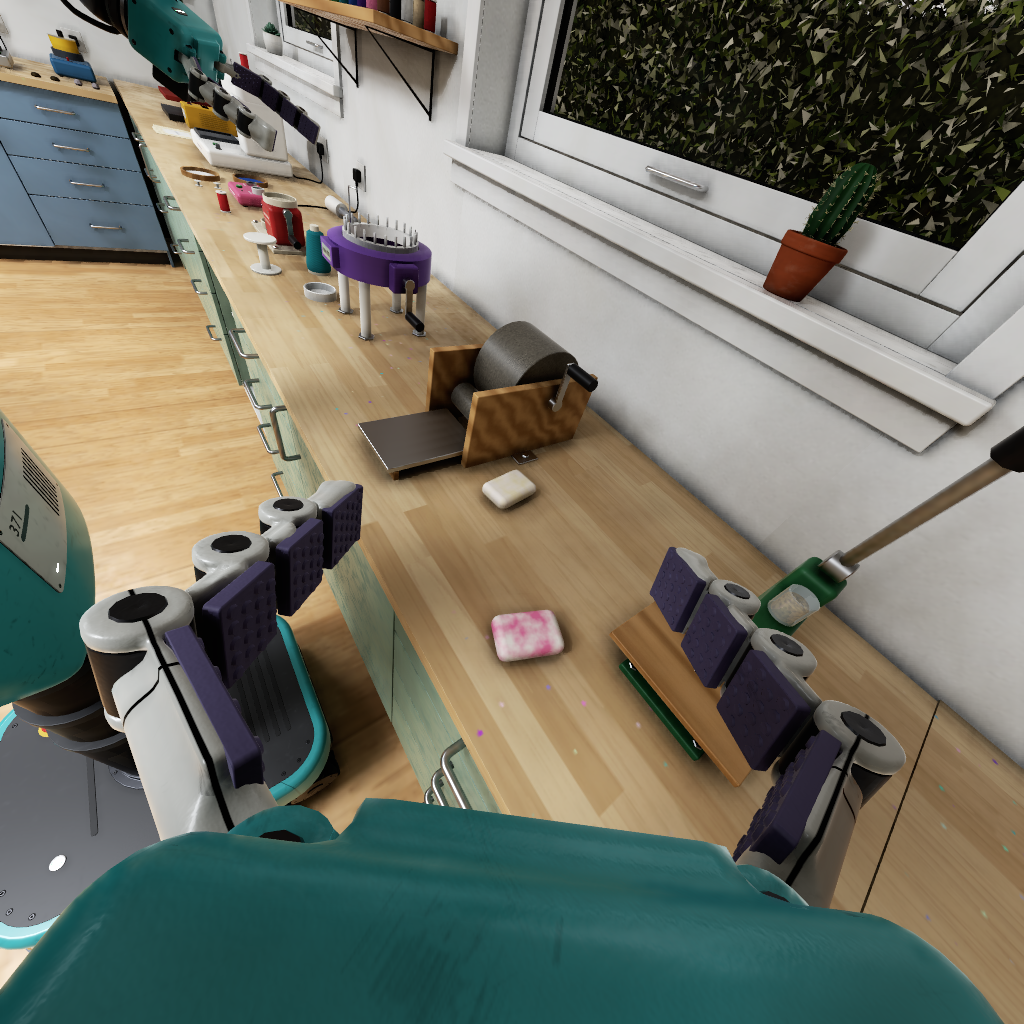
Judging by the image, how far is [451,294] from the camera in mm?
1283

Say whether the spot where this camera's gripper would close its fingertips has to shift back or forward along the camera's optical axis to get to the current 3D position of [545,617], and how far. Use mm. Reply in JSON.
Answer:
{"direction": "forward", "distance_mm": 363}

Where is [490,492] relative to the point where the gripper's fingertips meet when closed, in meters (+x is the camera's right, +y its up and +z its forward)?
(-0.038, 0.044, 0.508)

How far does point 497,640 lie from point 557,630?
81 millimetres

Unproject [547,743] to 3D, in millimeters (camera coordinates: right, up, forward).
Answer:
(40, -259, 434)

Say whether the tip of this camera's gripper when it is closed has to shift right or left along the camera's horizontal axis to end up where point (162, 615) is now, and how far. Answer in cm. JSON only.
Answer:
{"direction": "left", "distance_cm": 6.3}

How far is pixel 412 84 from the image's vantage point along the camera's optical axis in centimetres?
116.5

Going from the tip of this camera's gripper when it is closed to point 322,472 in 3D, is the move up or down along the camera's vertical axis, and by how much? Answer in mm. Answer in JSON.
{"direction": "up", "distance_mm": 78}

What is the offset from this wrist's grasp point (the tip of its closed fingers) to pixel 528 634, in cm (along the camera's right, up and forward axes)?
(2.0, -14.4, 34.1)

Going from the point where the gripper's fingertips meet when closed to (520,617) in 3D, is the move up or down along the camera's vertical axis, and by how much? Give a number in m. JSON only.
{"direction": "down", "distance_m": 0.126}

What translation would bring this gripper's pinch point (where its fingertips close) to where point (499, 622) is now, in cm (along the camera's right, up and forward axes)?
(-1.7, -12.9, 34.4)

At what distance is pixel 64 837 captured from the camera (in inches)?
28.06

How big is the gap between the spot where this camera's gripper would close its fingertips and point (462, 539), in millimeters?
459

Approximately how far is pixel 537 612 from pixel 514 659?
70mm

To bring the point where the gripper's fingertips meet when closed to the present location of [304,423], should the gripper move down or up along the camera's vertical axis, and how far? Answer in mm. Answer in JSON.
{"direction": "up", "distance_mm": 171}

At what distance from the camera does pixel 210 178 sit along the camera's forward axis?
1.500 m

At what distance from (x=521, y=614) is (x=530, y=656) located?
54 millimetres

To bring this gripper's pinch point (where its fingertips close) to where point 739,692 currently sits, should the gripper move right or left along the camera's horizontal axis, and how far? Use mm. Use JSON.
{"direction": "right", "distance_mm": 58}

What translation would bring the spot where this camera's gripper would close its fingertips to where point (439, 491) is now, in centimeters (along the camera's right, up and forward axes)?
(-12.5, 4.6, 51.0)

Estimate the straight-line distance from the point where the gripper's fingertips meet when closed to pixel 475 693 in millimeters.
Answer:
366
